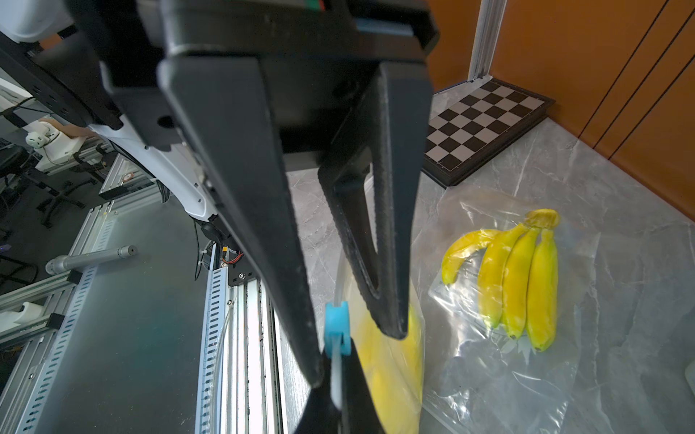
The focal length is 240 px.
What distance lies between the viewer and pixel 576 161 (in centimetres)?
50.0

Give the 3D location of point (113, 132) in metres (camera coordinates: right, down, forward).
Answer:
(-0.276, -0.090, 0.295)

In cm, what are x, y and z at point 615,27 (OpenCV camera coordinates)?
(48.9, -30.5, 43.0)

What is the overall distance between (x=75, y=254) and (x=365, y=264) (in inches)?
38.49

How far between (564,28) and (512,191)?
33.9 centimetres

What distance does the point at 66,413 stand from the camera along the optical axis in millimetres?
453

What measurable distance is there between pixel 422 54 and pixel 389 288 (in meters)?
0.076

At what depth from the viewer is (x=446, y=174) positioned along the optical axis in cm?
51.3

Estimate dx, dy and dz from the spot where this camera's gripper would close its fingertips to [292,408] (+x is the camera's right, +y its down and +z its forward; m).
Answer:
(-0.074, 0.235, 0.284)

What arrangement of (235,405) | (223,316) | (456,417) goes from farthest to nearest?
(223,316)
(235,405)
(456,417)

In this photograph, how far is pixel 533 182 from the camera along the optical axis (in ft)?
1.626

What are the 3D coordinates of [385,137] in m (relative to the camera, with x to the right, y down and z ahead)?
(0.014, -0.022, 0.076)

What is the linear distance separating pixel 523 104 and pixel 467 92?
16.3 centimetres

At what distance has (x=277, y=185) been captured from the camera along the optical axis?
0.063 metres

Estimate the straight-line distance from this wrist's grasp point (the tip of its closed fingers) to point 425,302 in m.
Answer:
0.367

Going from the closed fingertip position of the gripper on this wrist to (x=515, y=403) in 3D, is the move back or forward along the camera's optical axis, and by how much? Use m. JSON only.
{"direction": "forward", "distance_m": 0.229}

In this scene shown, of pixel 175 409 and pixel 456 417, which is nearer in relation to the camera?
pixel 456 417

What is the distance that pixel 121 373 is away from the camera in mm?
472

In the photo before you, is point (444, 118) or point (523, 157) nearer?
point (523, 157)

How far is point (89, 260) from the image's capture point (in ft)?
2.055

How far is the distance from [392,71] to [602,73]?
666 mm

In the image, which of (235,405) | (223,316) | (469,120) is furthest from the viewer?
(469,120)

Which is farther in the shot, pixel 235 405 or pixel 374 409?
pixel 235 405

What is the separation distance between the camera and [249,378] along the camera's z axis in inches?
16.44

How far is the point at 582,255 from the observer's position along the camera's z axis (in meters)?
0.402

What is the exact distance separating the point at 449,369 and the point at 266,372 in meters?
0.298

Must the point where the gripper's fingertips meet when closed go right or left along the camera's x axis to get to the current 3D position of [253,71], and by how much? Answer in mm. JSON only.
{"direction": "left", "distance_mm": 21}
